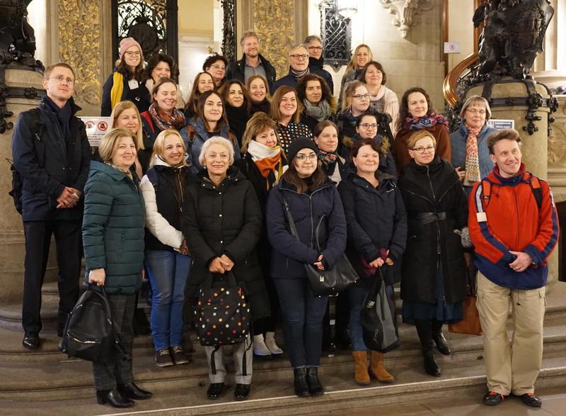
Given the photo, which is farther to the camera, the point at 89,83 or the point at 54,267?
the point at 89,83

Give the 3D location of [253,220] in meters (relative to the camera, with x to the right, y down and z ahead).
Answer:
(-0.18, 0.07, 4.12)

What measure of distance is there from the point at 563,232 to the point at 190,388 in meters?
6.51

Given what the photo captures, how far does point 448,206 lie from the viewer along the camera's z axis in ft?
14.9

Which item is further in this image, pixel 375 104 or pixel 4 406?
pixel 375 104

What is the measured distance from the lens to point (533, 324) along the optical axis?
13.9 feet

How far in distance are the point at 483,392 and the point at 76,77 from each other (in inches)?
261

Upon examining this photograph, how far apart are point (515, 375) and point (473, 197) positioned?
1.17 metres

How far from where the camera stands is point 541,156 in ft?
20.7

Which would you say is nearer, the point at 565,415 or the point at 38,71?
the point at 565,415

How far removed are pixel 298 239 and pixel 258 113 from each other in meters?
1.02

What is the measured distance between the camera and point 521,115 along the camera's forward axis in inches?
246

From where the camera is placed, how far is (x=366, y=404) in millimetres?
4305

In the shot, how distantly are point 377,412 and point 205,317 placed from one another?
1253mm

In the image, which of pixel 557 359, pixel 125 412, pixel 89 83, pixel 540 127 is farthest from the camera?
pixel 89 83

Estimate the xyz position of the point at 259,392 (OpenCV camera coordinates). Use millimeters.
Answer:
(-148, 1149, 4258)

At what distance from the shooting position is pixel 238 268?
4105mm

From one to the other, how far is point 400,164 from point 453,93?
4.34m

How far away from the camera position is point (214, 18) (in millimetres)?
16297

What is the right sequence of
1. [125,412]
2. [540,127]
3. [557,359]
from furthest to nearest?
[540,127]
[557,359]
[125,412]

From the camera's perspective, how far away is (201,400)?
412cm

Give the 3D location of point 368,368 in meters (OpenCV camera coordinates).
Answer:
(0.57, 1.07, 4.54)

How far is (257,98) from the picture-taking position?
5.23 metres
